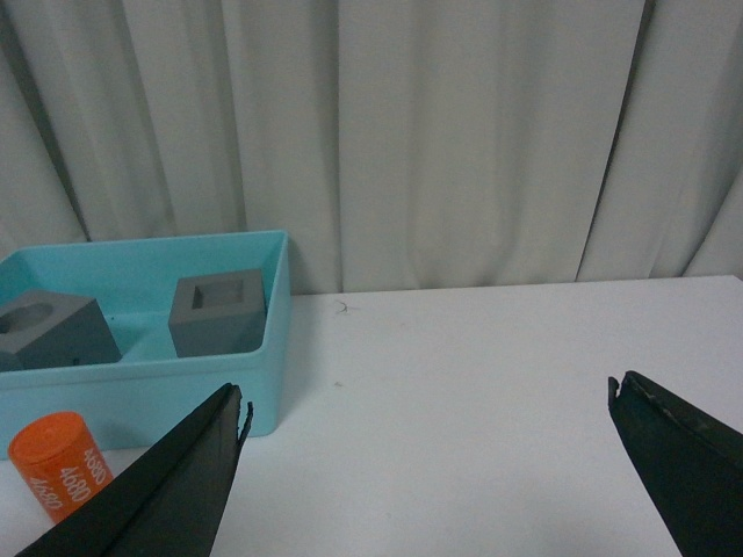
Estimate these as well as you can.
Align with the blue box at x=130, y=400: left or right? left
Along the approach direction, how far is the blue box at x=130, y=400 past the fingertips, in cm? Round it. 20cm
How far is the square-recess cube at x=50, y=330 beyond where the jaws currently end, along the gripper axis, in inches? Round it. 11in
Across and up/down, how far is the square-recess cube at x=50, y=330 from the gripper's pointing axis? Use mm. left by 307mm; down by 179mm
